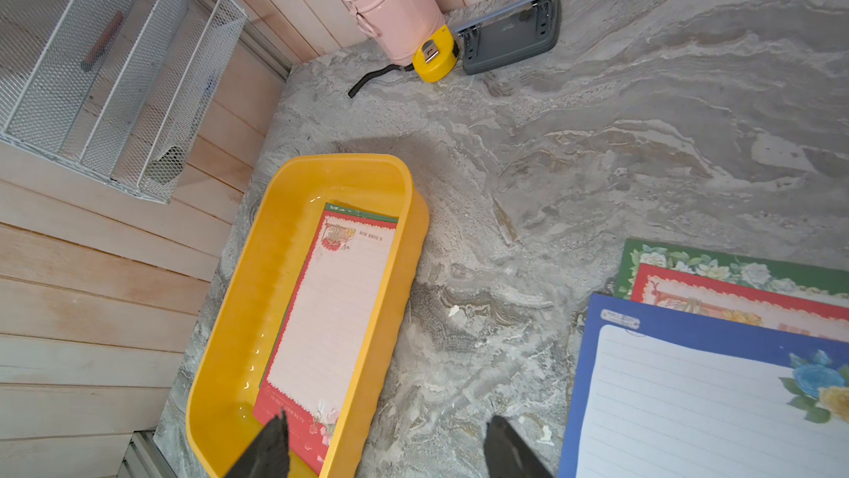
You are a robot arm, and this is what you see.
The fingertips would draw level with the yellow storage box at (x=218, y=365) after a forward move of 259 millimetres.
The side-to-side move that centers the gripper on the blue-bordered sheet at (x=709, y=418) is 199 millimetres to the right.
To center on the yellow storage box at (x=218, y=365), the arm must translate left.
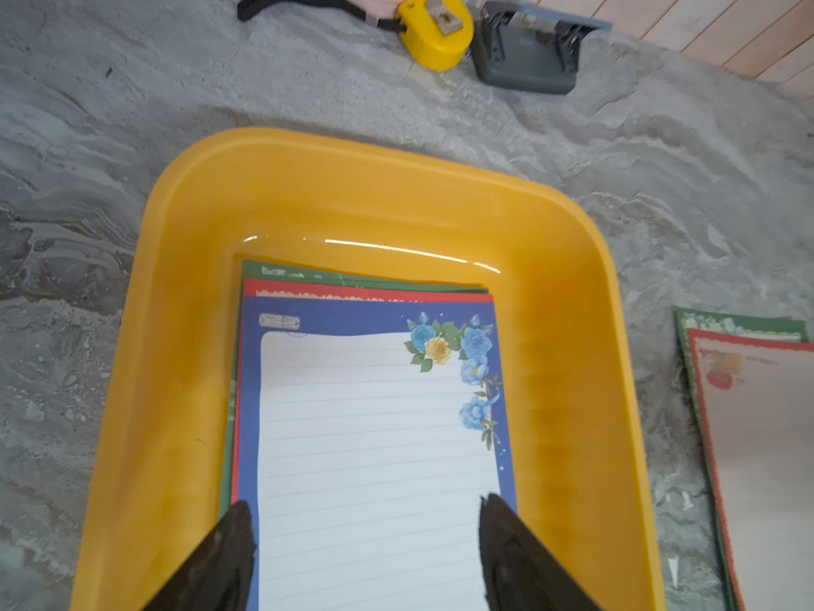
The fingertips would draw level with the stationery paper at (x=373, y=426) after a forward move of 96 millimetres.
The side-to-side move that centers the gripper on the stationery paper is 4 millimetres to the right.
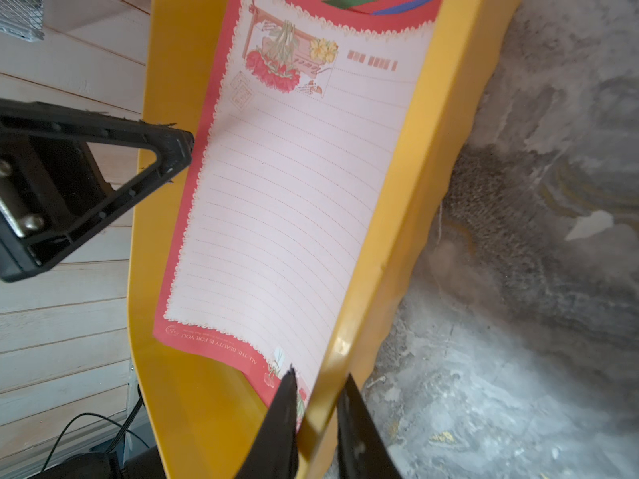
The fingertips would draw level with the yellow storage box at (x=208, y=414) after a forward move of 69 millimetres.
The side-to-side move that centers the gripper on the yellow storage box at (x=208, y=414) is 90 millimetres to the left.
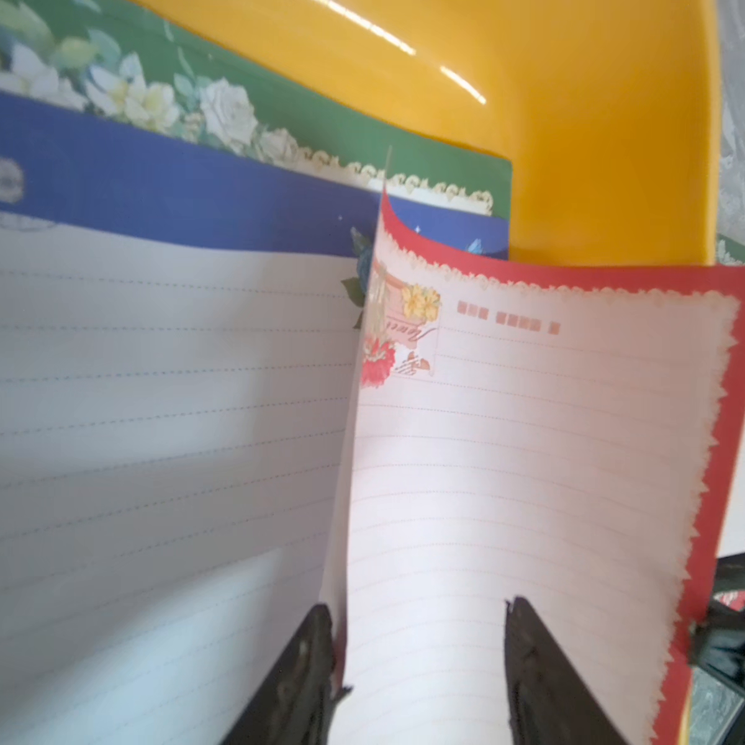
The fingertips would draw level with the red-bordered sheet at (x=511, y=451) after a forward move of 57 millimetres.
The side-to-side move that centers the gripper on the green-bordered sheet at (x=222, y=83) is 47 millimetres to the left.
